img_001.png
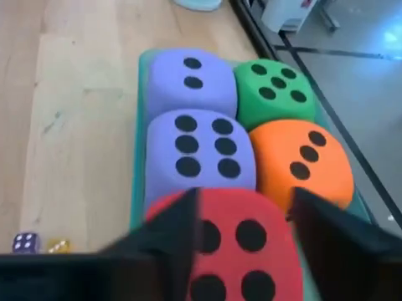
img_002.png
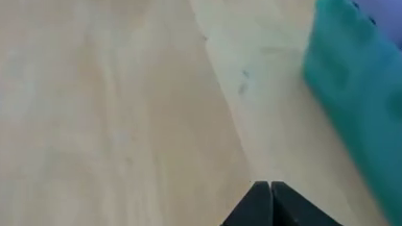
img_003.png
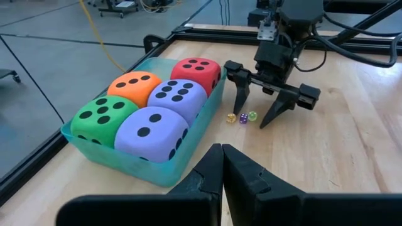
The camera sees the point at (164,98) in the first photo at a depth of 0.22 meters.
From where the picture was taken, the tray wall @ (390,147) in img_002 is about 0.17 meters away.
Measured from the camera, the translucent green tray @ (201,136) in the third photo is 0.35 meters away.
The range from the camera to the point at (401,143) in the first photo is 1.67 meters.
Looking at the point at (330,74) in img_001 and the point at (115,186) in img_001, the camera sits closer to the point at (115,186) in img_001.
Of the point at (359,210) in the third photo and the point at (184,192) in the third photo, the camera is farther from the point at (184,192) in the third photo.
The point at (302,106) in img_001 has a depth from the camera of 0.24 meters.
